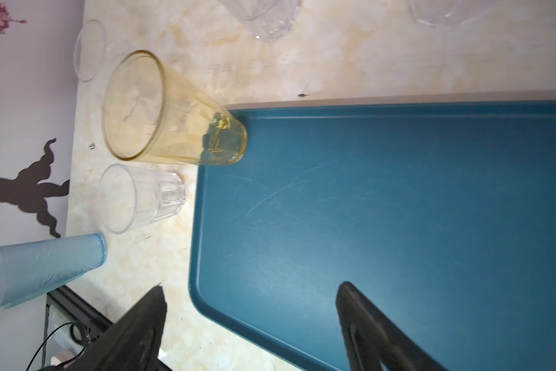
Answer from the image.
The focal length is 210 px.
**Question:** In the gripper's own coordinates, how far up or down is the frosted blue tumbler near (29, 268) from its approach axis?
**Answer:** 17.1 centimetres down

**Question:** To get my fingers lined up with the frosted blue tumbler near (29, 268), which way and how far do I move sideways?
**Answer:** 34.7 centimetres left

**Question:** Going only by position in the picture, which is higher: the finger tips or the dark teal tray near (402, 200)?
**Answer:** The dark teal tray near (402, 200)

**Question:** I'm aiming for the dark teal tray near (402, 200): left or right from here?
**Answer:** Right

